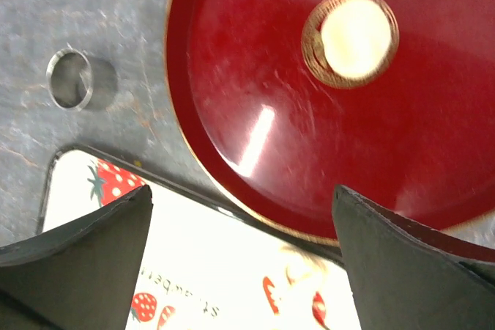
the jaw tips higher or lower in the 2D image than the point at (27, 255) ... higher
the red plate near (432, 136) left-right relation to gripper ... right
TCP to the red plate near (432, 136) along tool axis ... 7.1 centimeters
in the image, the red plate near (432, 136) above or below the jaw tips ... above
